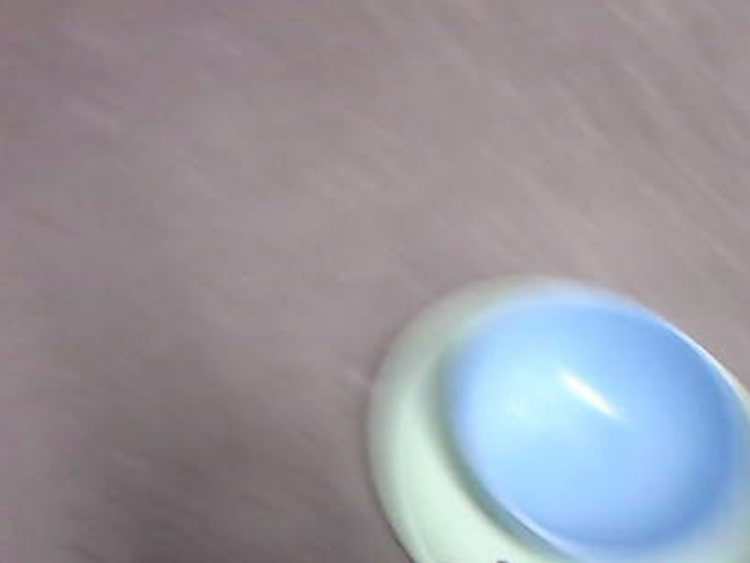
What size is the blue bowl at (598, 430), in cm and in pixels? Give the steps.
Physical span ~ 16.1 cm
Edge pixels: (485, 318), (701, 533)
Span in pixels = sqrt((701 - 485)**2 + (533 - 318)**2) = 305 px
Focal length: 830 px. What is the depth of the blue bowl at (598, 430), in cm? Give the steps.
Distance = focal length * physical span / span in pixels = 830 * 16.1 / 305 = 43.8 cm
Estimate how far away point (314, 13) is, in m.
0.59
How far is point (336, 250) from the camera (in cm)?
47.7
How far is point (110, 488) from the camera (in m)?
0.38
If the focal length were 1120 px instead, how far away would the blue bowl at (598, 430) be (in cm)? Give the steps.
Distance = focal length * physical span / span in pixels = 1120 * 16.1 / 305 = 59.1 cm
